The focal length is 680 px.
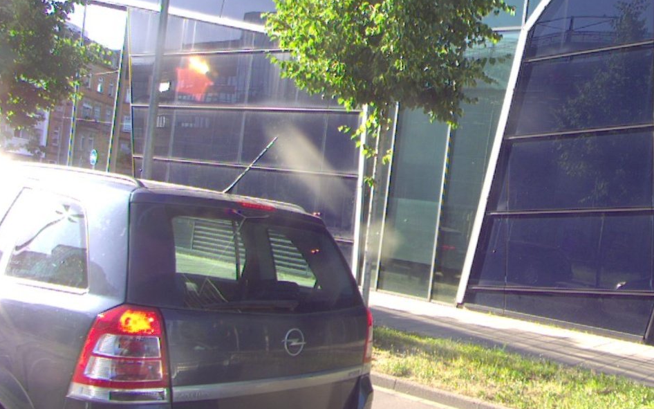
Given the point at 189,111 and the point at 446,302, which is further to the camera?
the point at 189,111

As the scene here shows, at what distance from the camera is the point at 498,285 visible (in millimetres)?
12377

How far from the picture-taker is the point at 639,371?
816cm

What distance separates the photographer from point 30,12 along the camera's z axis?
14.0m

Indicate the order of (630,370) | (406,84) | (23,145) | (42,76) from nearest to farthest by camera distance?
(406,84) → (630,370) → (42,76) → (23,145)

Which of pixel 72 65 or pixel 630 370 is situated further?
pixel 72 65

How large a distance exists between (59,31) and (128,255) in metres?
14.5

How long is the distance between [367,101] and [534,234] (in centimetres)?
515

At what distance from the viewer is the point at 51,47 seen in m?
14.8

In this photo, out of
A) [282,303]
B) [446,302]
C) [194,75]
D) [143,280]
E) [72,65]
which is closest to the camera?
[143,280]

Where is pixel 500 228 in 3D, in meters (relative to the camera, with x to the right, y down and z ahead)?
(3.21, 0.42, 12.32)

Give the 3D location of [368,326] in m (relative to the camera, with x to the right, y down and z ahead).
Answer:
(0.23, 0.64, 3.70)

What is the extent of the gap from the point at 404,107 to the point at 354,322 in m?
5.11

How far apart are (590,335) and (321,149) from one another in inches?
289

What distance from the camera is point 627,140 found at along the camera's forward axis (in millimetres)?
10907

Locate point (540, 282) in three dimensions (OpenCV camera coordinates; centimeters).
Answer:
(379, 132, 1170)

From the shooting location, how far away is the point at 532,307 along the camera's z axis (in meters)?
11.7

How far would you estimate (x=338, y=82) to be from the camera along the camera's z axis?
7.78m

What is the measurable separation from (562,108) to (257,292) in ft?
32.6

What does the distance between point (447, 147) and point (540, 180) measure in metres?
2.14

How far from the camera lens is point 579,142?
1147 cm

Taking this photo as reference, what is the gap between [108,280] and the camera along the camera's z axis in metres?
2.85

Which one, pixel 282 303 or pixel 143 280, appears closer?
pixel 143 280
